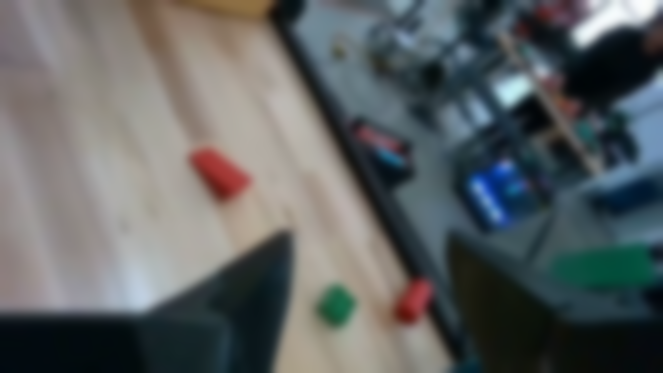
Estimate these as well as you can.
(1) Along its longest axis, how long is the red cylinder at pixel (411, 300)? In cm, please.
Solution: 6.7cm
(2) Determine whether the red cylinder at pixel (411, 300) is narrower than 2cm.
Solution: nope
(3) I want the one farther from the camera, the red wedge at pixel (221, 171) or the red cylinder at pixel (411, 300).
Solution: the red cylinder
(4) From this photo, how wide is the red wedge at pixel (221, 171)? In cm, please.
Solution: 3.0cm
